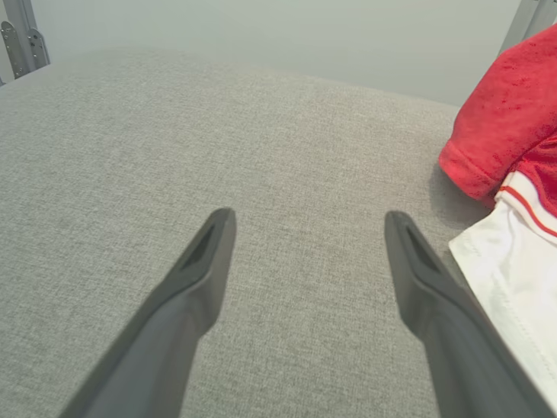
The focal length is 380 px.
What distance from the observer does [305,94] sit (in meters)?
0.39

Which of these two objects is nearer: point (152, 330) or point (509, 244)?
point (152, 330)

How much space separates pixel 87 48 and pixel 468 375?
0.99 m

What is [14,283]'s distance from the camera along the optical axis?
0.20m

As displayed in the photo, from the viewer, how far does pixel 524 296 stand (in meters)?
0.19

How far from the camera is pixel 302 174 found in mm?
279

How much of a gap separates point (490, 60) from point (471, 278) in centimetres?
63.6

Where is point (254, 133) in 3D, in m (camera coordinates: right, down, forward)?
(-0.020, -0.064, 0.316)

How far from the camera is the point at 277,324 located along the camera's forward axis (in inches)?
7.60

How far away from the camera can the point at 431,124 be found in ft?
1.21

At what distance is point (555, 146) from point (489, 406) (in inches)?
8.38

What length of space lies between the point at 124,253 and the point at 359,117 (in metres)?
0.25

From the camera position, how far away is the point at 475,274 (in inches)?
8.14

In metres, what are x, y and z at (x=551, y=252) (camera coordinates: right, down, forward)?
(0.159, 0.026, 0.208)

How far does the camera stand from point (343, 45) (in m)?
0.72

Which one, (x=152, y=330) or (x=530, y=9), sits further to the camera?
(x=530, y=9)

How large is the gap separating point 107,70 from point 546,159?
16.47 inches

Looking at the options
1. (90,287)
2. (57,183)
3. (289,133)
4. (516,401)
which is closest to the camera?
(516,401)

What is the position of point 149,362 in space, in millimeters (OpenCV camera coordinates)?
(-23, 28, 69)

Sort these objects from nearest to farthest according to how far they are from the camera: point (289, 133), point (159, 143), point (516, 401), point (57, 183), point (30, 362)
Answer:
point (516, 401) < point (30, 362) < point (57, 183) < point (159, 143) < point (289, 133)

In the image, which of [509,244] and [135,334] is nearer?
[135,334]

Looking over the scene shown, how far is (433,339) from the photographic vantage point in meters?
0.07

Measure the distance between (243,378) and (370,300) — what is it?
79mm
